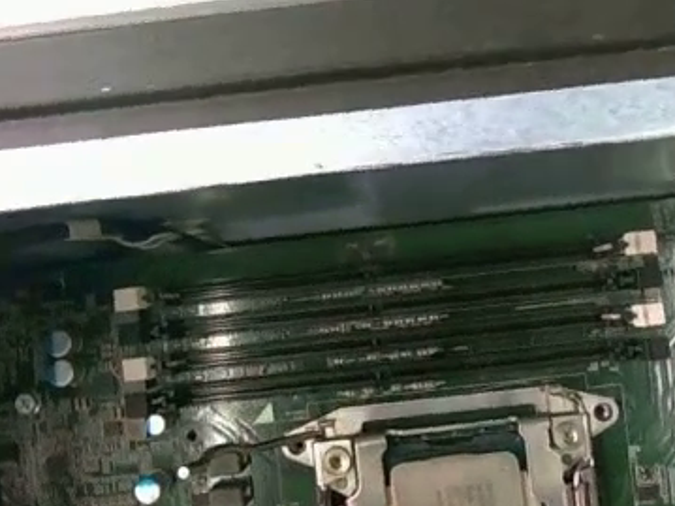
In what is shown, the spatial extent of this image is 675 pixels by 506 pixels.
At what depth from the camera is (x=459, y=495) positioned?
21.5 centimetres

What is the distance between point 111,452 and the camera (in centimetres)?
23.3

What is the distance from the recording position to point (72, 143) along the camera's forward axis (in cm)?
8.5

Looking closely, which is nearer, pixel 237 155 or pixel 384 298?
pixel 237 155

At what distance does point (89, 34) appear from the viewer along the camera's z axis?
0.275 ft

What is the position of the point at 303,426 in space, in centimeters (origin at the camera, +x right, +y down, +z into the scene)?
(-1.0, 5.3, 22.8)

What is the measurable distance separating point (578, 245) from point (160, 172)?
6.54 inches

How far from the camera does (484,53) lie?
0.080 meters

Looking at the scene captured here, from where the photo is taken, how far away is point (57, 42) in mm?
84

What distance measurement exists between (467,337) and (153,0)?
0.158 m

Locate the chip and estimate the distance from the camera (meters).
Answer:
(459, 503), 0.215 meters

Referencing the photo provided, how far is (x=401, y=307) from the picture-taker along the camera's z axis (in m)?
0.226

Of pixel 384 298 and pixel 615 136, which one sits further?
pixel 384 298

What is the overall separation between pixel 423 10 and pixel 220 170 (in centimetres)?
2.8

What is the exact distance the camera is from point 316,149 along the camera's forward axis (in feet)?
0.269

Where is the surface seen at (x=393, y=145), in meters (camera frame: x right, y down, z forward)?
(0.006, -0.012, 0.081)

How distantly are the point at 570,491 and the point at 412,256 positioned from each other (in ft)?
0.278

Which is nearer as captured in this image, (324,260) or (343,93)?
(343,93)
